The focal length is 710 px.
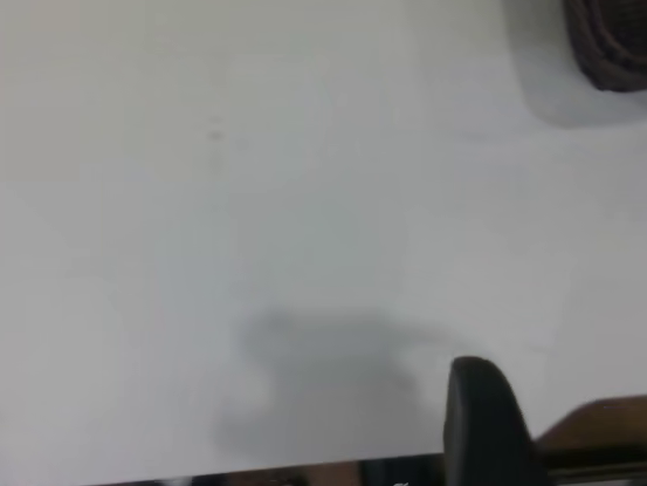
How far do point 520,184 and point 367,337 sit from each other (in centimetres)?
14.5

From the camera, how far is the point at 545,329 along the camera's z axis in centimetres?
47.6

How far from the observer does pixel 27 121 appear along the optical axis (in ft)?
1.683

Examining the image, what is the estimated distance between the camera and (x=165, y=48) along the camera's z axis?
510 mm

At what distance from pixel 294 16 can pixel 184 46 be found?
3.17 inches

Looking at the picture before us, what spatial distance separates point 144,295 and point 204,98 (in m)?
0.144

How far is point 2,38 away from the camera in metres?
0.520

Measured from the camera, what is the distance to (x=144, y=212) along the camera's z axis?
502 mm

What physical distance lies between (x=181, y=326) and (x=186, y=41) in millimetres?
201

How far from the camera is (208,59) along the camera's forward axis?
19.98 inches

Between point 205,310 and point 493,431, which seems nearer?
point 493,431

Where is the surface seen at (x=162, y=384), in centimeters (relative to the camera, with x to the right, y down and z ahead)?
(-11.1, 9.7, 49.0)

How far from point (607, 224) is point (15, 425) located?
42.3 centimetres

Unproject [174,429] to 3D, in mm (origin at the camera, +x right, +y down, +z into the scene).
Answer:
(-101, 127, 487)

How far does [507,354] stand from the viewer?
1.561ft

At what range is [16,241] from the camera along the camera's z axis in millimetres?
506

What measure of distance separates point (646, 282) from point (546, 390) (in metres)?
0.095

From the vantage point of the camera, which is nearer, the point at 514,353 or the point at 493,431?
the point at 493,431

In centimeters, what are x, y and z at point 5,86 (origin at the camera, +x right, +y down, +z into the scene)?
(-22.8, -11.3, 51.6)

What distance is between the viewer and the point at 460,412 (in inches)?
4.23
